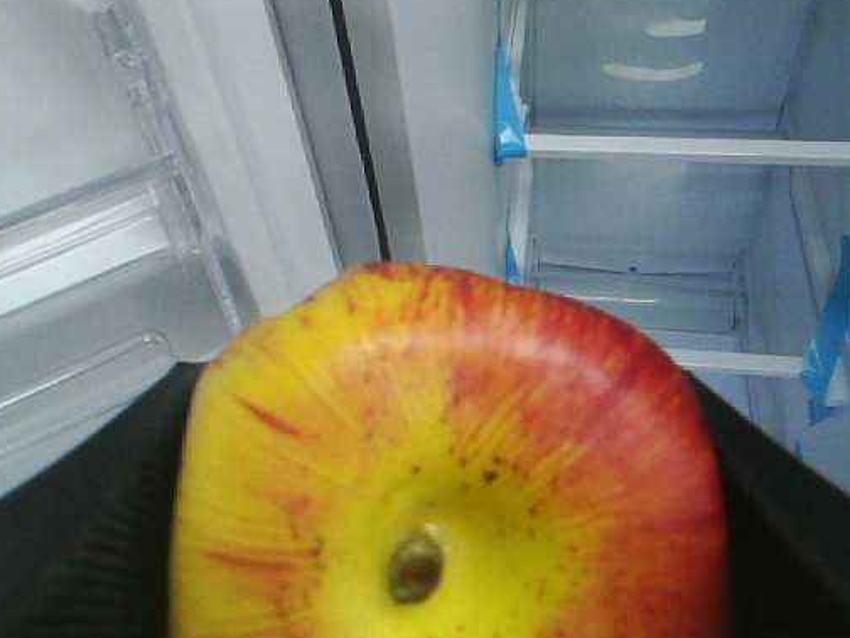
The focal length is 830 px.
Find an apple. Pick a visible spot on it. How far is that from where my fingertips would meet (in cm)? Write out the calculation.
Where the fingertips would meet: pixel (436, 421), depth ≈ 12.0 cm
Apple: pixel (447, 466), depth ≈ 8.6 cm
Forward = object depth - fingertip depth = 8.6 - 12.0 = -3.4 cm
Right of the fingertips ≈ 0.1 cm
Down from the fingertips ≈ -0.4 cm
Distance = √(forward² + right² + down²) = √((-3.4)² + 0.1² + (-0.4)²) = 3.4 cm
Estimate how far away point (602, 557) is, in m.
0.072
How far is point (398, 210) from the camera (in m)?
0.422
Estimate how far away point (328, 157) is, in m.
0.370
